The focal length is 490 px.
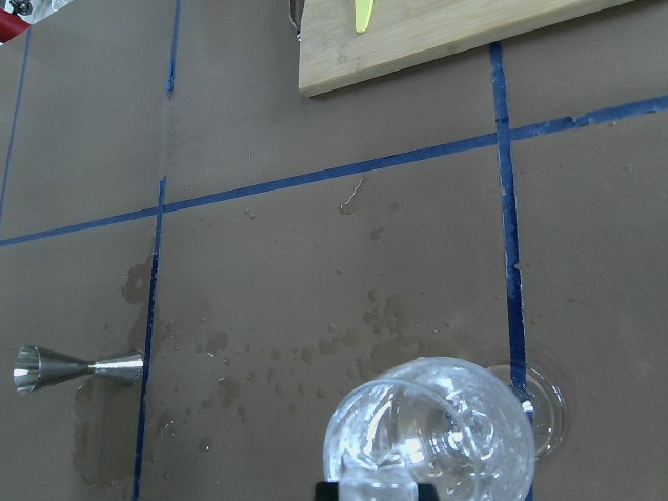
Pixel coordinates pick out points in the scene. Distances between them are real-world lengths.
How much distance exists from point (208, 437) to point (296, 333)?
14.4 centimetres

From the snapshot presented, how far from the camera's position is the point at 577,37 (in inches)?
14.34

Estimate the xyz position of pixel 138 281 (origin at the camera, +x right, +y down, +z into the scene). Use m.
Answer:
(-0.234, 0.037, 0.583)

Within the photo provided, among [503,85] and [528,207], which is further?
[503,85]

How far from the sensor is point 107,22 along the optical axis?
2.398 ft

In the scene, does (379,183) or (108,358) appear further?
(108,358)

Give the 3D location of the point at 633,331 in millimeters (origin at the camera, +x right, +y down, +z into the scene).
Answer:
(193, 52, 313)

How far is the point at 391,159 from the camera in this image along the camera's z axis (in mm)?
429

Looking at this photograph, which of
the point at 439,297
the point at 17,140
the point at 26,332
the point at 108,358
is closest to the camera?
the point at 439,297

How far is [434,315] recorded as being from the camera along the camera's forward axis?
38.4 centimetres

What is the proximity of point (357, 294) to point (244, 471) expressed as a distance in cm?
19.8

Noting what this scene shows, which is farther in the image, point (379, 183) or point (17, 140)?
point (17, 140)

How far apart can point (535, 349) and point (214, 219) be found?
350mm

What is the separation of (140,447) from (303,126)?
386 mm

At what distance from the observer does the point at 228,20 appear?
0.582m

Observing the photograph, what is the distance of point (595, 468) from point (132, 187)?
1.879 ft

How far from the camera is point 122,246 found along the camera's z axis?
0.611 meters

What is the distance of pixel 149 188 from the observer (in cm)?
60.3

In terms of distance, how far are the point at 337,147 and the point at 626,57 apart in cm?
24.1

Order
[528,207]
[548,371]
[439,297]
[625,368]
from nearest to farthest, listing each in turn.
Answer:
[625,368] → [548,371] → [528,207] → [439,297]

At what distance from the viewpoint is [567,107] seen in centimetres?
35.9

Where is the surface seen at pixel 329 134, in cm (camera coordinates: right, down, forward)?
(-0.4, -11.3, 47.1)

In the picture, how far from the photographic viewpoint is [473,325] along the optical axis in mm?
366
